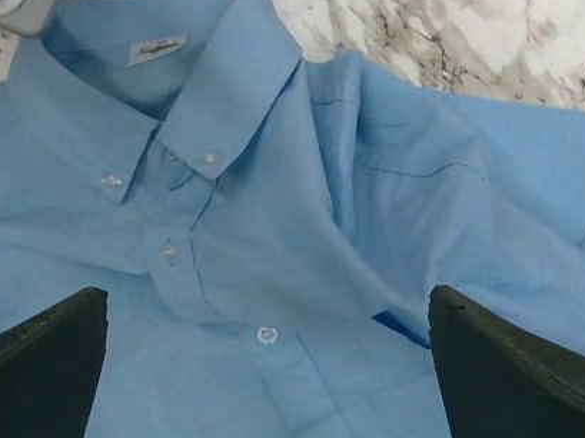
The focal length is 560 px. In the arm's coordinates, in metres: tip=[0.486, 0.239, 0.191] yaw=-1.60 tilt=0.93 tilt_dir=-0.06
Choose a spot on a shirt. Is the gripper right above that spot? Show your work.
Shirt: at (299, 311)
Spot straight below the gripper: (268, 285)
Error right in the picture ≈ 0.013 m
Error up in the picture ≈ -0.012 m
Picture right, in the arm's axes = (cos(yaw), sin(yaw)) = (cos(-1.60), sin(-1.60)) = (-0.029, -1.000)
Picture up, in the arm's axes = (-sin(yaw), cos(yaw)) = (1.000, -0.029)
Move = error right × picture right + error up × picture up = 0.013 × (-0.029, -1.000) + (-0.012) × (1.000, -0.029) = (-0.012, -0.013) m
New position = tip + move = (0.486, 0.239) + (-0.012, -0.013) = (0.474, 0.226) m
Distance to move = √((-0.012)² + (-0.013)²) = 0.018 m
Lined up (within 0.02 m)? 0.018 < 0.02, so yes
